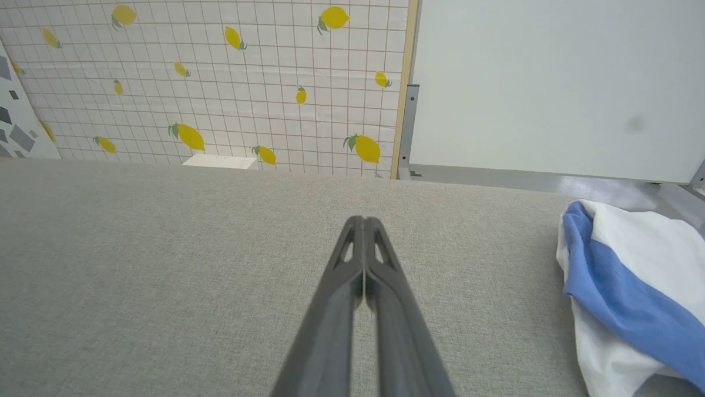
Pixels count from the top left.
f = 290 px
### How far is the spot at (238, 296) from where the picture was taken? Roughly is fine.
9 inches

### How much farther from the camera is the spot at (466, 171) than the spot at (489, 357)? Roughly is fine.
36 inches

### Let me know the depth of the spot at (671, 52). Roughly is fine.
32 inches

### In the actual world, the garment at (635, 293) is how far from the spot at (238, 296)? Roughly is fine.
12 inches

